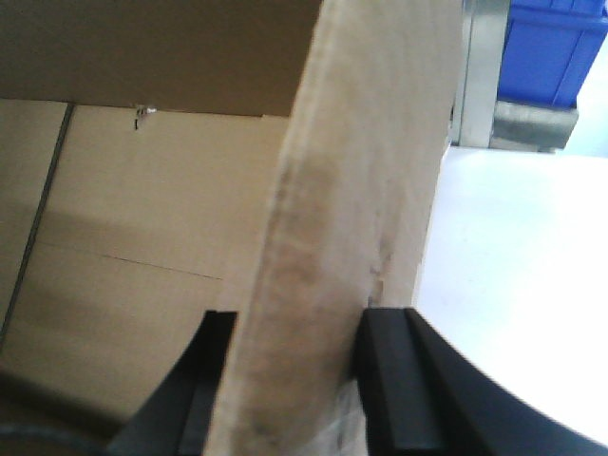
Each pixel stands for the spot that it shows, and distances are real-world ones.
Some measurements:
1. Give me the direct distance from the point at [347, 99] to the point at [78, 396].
370 mm.
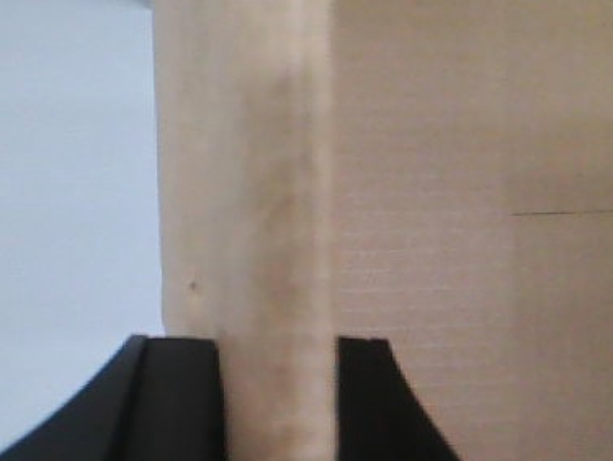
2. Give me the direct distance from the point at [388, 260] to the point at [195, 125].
205 mm.
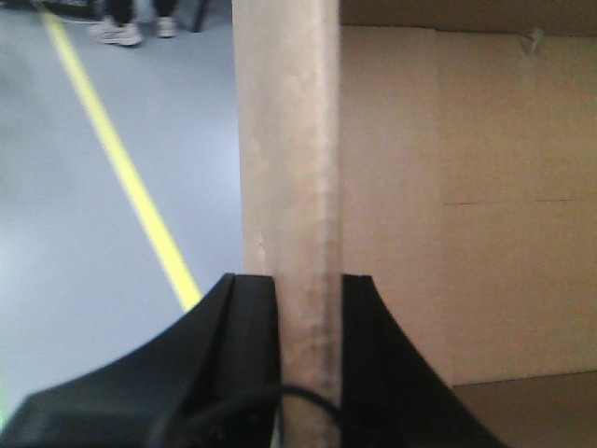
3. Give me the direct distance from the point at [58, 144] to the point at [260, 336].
1854 mm.
